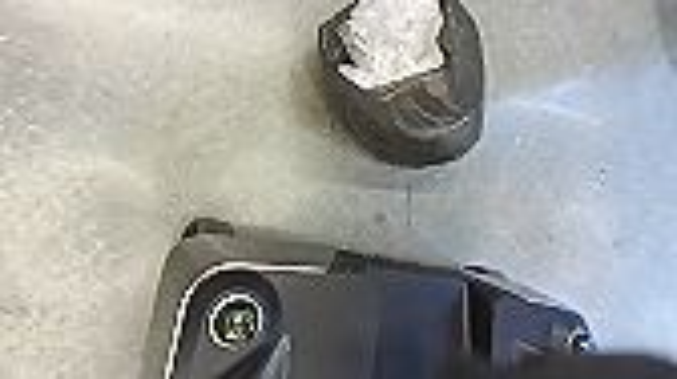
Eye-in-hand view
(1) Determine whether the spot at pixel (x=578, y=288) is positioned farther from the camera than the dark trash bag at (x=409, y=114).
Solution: yep
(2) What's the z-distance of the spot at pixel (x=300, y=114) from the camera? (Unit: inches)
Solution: 28.5 in
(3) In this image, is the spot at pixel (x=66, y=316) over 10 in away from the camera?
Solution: yep
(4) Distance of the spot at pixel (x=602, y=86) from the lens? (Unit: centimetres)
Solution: 113.6 cm
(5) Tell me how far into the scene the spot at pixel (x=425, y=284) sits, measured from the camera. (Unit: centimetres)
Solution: 56.4 cm
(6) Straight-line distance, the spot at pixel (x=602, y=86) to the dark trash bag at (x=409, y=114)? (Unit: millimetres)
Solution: 928 mm
